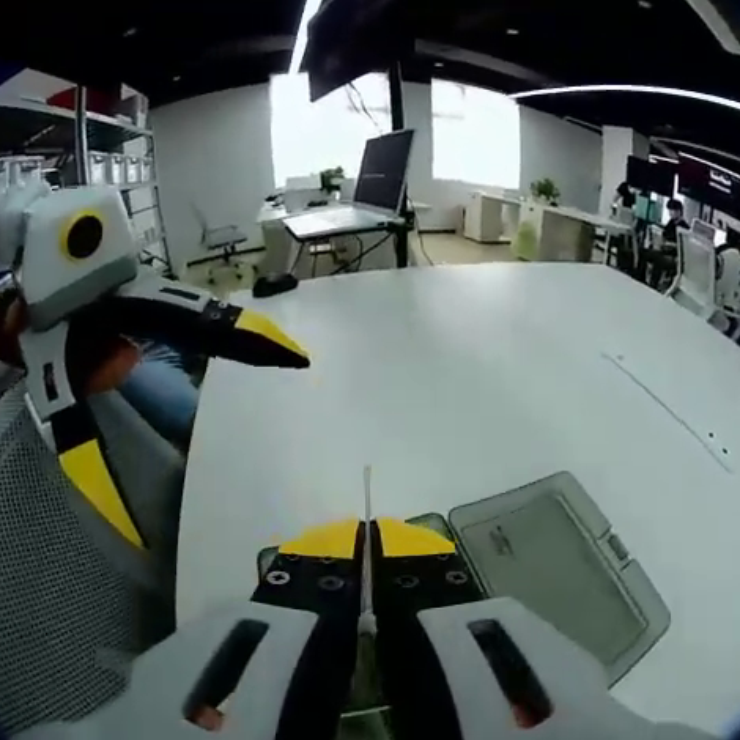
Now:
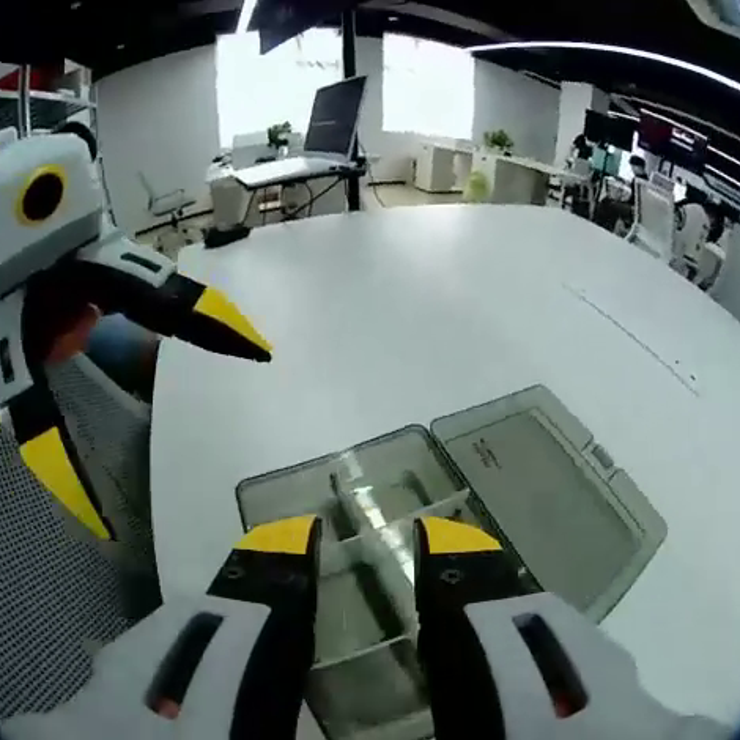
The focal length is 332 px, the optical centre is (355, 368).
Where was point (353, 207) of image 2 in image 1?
[401, 262]
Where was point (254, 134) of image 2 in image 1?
[307, 177]
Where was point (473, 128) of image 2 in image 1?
[520, 176]
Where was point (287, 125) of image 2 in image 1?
[339, 170]
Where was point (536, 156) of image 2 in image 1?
[581, 206]
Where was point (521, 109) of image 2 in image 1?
[566, 156]
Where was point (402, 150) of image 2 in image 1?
[451, 198]
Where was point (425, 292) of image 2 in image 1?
[465, 362]
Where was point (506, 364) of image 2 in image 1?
[536, 444]
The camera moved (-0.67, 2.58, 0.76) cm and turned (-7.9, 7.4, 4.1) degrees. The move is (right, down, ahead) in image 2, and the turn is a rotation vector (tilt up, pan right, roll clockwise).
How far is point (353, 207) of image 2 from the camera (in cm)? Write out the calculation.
Same point in image 1: (401, 262)
Lens distortion: too large to triangulate
Depth by eye ≈ 92.5 cm
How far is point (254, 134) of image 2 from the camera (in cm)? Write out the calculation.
Same point in image 1: (307, 177)
Lens distortion: too large to triangulate
Depth by eye ≈ 213.3 cm
